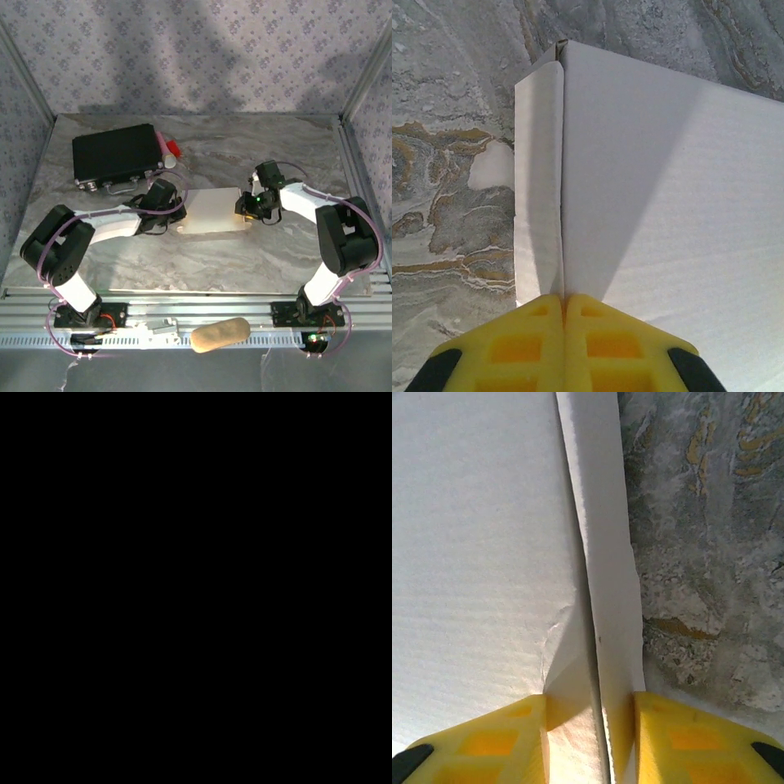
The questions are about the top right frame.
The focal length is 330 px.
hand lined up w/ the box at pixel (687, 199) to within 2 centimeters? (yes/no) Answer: No.
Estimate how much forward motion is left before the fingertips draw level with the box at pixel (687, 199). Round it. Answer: Around 5 centimeters to go.
